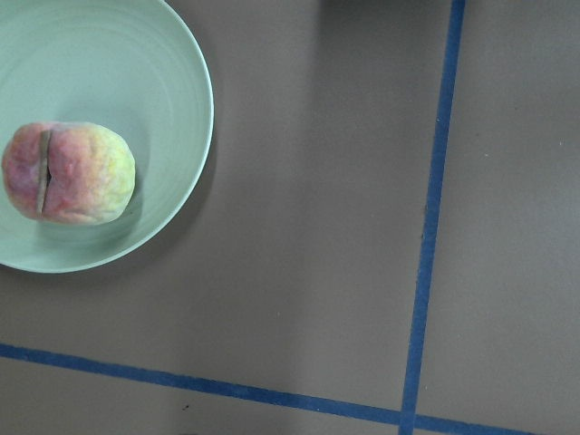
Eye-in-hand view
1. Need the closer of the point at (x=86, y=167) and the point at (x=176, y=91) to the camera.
The nearer one is the point at (x=86, y=167).
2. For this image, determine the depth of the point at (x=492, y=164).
About 0.315 metres.
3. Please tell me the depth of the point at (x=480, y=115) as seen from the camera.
The point at (x=480, y=115) sits about 0.318 metres away.
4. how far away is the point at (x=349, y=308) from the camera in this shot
Its depth is about 0.312 metres.
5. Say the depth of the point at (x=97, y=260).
Approximately 0.292 metres.
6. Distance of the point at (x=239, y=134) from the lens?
The depth is 0.327 metres.
